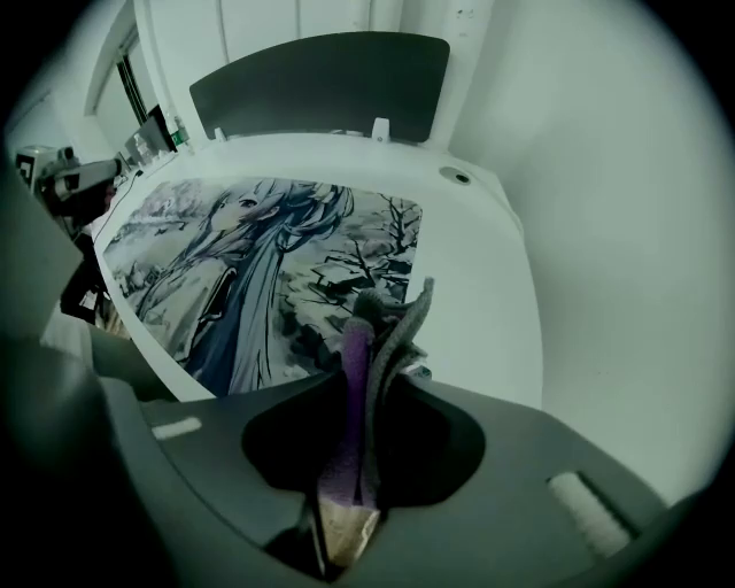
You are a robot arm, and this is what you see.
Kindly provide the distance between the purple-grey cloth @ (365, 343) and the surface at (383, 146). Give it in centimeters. 43.6 cm
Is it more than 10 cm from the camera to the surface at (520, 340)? yes
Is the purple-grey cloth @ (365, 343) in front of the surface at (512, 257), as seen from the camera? yes
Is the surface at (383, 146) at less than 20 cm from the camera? no
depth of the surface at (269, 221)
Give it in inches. 8.0 in
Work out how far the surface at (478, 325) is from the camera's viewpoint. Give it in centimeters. 15.4 cm
